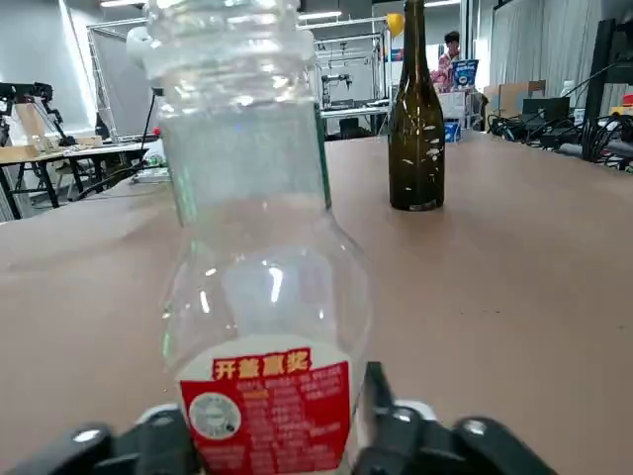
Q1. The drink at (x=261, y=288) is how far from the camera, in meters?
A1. Approx. 0.089 m.

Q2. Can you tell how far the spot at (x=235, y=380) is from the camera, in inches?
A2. Approx. 3.5 in.

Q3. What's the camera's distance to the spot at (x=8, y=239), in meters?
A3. Approx. 0.658 m.

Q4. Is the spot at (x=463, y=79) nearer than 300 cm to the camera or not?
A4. Yep.

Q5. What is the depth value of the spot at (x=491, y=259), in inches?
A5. Approx. 15.8 in.

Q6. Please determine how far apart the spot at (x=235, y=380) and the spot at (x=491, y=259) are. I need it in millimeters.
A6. Approx. 372 mm.

